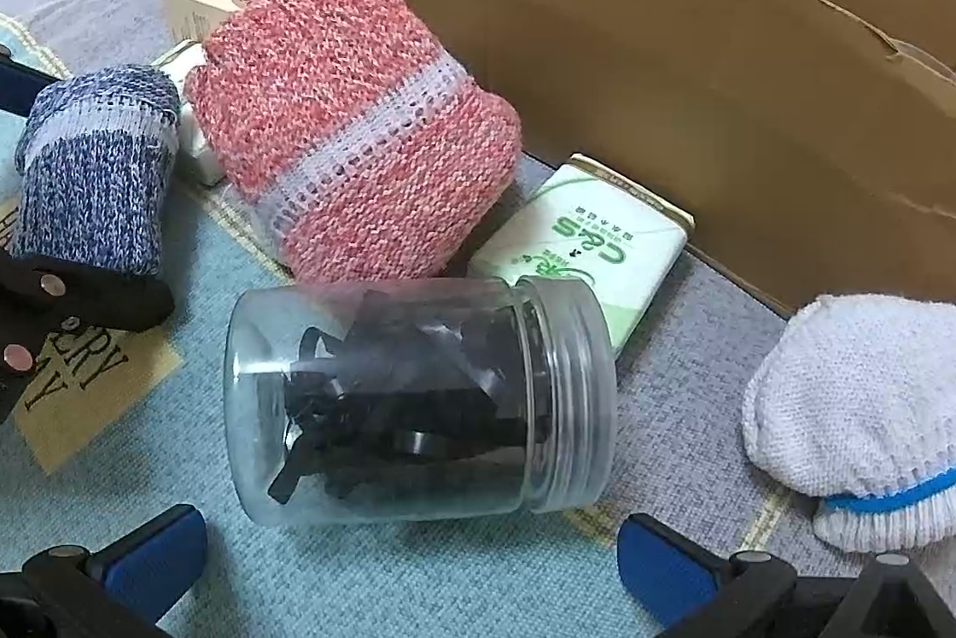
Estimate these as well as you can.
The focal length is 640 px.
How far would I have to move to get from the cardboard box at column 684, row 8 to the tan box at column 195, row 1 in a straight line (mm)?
I'd say 183 millimeters.
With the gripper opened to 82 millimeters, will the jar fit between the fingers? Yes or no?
yes
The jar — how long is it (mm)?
I'd say 76 millimeters.
